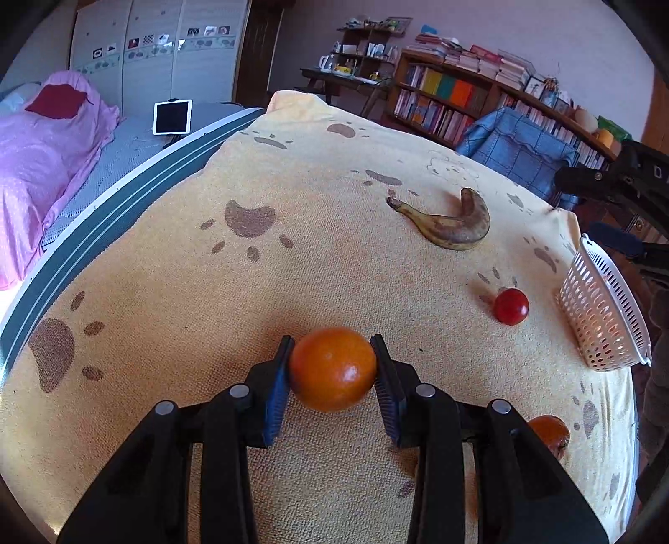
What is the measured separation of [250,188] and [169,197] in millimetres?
71

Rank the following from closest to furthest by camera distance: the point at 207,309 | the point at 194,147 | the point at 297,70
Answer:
1. the point at 207,309
2. the point at 194,147
3. the point at 297,70

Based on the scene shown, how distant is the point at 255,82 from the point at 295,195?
5.278 m

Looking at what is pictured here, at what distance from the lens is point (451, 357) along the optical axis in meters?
0.145

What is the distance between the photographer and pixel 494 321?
0.173 metres

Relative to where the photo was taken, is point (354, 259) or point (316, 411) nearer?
point (316, 411)

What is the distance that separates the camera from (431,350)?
5.74 inches

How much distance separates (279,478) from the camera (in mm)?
85

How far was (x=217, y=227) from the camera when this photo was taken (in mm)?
171

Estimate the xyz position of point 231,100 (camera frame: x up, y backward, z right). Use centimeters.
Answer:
(227.7, -259.0, -131.0)

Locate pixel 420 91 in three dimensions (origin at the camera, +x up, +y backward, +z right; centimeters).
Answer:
(130.2, -140.2, 62.4)

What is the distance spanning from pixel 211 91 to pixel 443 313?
361.8cm

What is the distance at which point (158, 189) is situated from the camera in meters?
0.201

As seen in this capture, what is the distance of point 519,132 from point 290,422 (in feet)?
4.398

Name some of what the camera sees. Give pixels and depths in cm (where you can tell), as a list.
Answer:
- browned banana (450, 224): 20.5 cm
- orange (333, 369): 9.0 cm
- white basket (602, 318)
- small red tomato (510, 306): 16.2 cm
- yellow towel (293, 260): 16.9 cm

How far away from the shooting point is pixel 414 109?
1.511 m

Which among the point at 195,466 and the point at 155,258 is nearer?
the point at 195,466

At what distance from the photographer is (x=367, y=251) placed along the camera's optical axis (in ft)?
0.618
